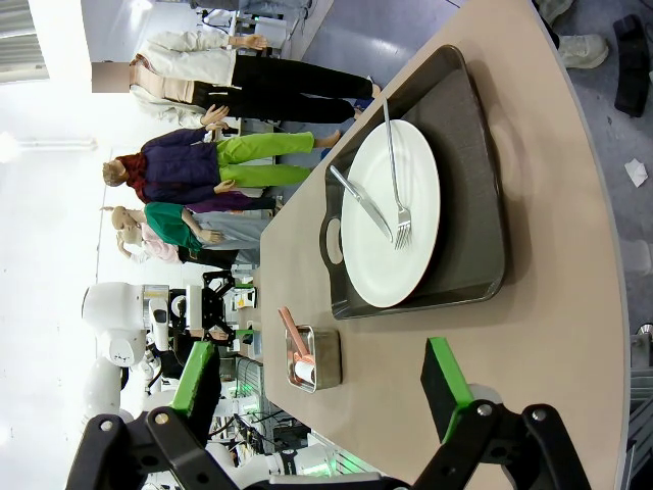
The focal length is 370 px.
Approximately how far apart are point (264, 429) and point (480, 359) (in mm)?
1919

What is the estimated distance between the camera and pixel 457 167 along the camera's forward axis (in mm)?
397

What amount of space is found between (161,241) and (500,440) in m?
2.735

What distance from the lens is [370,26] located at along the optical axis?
220.5cm

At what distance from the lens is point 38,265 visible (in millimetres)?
3448

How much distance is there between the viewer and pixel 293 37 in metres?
3.896

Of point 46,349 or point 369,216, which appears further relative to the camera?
point 46,349

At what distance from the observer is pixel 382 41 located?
6.785 feet

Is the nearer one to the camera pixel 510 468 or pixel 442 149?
pixel 510 468

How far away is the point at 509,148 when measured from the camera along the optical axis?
1.083 feet

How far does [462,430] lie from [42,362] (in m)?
4.739

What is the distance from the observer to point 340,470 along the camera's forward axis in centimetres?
96.1

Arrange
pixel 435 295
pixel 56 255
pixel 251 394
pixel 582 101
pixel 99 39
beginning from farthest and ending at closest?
1. pixel 56 255
2. pixel 99 39
3. pixel 251 394
4. pixel 582 101
5. pixel 435 295

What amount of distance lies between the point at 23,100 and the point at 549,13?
16.433 feet

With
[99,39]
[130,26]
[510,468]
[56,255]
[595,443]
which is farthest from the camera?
[56,255]

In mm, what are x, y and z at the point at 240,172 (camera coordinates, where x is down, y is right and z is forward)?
(-551, -605, 2498)

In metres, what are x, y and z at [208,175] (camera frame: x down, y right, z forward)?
(-0.521, -0.812, 2.420)

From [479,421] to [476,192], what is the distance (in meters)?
0.324

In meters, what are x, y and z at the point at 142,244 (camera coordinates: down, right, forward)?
(-0.050, -1.401, 2.576)

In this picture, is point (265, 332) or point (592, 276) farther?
point (265, 332)

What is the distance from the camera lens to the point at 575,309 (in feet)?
0.843

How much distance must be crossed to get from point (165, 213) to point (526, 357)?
233.2cm

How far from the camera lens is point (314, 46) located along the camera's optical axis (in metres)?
3.195
